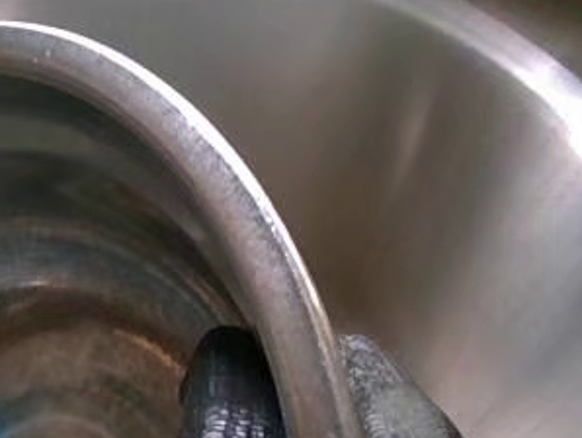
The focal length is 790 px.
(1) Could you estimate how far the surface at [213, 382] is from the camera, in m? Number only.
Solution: 0.072
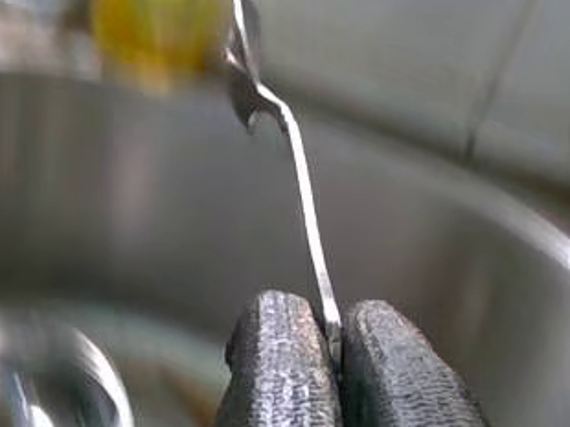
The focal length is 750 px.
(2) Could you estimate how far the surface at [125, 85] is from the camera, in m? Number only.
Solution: 0.454
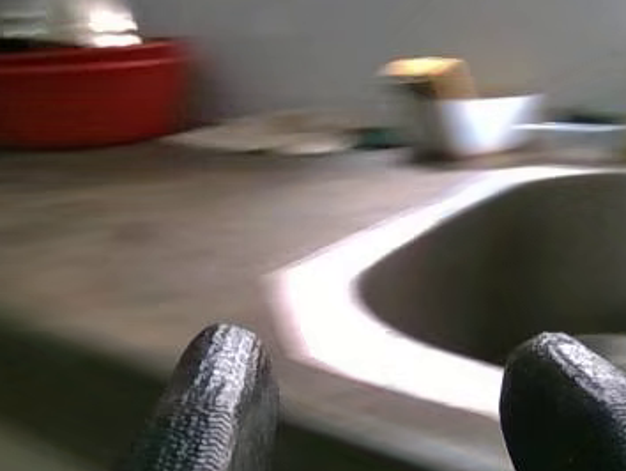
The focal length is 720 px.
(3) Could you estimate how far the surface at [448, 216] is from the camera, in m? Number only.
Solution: 0.481
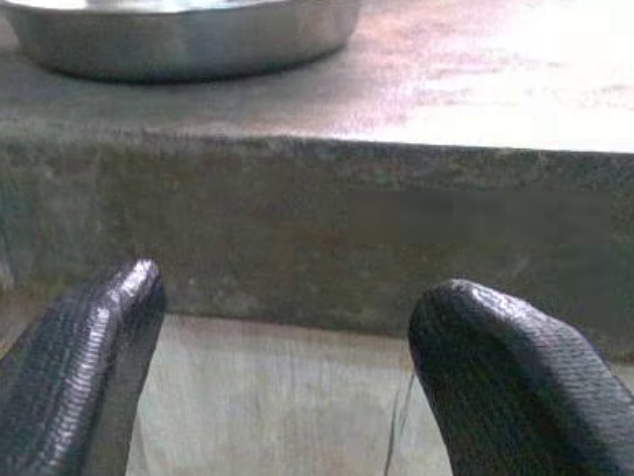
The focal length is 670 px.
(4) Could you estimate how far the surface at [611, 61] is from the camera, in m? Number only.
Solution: 0.278
